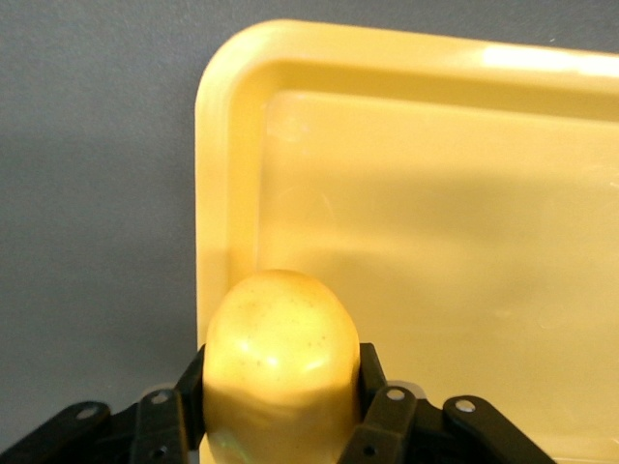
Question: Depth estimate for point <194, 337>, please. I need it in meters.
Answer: 0.222 meters

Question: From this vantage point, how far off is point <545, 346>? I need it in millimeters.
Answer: 223 millimeters

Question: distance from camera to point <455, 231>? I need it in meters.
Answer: 0.199 meters

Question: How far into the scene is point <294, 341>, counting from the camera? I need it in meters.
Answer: 0.117 meters

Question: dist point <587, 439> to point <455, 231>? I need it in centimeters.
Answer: 17.9 centimeters

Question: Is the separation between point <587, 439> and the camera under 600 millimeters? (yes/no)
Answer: yes

